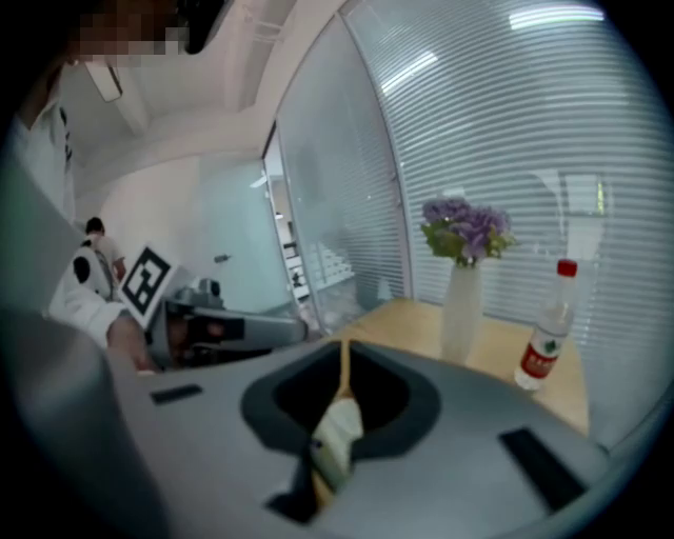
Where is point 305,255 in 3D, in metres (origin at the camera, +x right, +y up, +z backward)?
(-0.296, 0.097, -1.351)

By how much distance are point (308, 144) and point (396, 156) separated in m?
0.703

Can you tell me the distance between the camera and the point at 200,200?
4.849ft

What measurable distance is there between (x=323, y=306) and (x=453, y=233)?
1.273 meters

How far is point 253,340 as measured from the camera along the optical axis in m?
0.118

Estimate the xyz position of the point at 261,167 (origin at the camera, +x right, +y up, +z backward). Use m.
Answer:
(-1.110, 1.397, -1.896)

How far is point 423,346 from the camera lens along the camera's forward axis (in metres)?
0.326

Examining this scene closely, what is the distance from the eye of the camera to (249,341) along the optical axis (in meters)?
0.117

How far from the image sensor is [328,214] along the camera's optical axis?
917mm

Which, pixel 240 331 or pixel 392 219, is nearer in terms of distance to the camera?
pixel 240 331

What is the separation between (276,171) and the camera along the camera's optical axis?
6.653 feet

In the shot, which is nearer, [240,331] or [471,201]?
[240,331]

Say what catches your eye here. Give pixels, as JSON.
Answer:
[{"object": "tissues", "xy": [337, 433]}]

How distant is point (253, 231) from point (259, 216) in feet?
0.723

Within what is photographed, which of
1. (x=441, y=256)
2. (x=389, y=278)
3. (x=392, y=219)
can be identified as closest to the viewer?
(x=441, y=256)

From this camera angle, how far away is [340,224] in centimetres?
84.8

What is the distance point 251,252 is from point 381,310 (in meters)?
1.921

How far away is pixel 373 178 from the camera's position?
1.915 ft
